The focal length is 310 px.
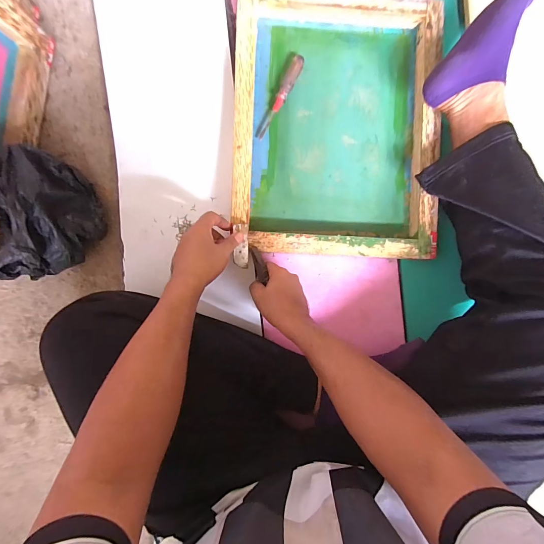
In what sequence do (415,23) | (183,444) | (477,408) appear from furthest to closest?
(415,23), (183,444), (477,408)

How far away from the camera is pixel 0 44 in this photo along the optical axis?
19.08 inches

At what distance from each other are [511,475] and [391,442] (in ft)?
0.61

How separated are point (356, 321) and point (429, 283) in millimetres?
152

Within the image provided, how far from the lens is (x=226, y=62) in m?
0.56

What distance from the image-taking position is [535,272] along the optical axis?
419 mm

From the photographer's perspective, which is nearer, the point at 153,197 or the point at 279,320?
the point at 279,320

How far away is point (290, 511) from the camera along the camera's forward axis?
335mm

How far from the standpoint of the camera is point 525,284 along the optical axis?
42.8 cm

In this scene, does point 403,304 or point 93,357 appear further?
point 403,304

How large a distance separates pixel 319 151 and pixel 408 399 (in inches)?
17.39

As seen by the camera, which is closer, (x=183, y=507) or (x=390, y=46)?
(x=183, y=507)

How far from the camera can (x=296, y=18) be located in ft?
1.83

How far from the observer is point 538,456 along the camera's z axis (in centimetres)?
38.3

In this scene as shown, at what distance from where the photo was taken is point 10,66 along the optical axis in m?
0.50

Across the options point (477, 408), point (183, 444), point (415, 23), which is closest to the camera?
point (477, 408)

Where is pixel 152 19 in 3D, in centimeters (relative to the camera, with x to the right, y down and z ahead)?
(-22.1, -46.5, 55.9)

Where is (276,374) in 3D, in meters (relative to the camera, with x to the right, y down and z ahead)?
(0.007, 0.180, 0.545)

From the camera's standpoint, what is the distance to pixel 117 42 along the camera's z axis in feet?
1.80

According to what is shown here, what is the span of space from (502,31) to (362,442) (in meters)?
0.64

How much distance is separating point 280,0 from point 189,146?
297mm

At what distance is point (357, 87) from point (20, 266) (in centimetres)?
65.0

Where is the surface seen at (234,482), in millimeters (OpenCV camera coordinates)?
(-55, 308, 453)
